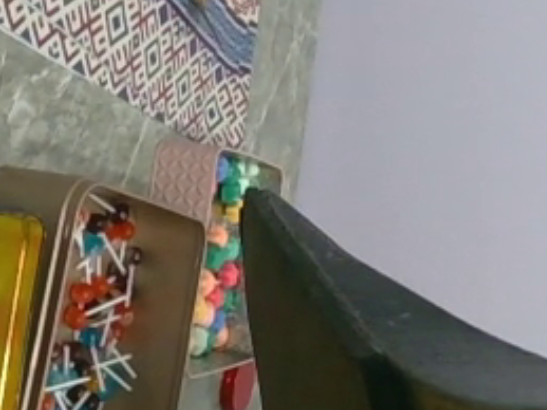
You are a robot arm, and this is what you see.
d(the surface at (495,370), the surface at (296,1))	86.7 cm
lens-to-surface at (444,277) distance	99.3 cm
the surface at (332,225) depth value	103.1 cm
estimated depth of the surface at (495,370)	7.6 cm
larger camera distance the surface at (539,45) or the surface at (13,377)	The surface at (539,45)
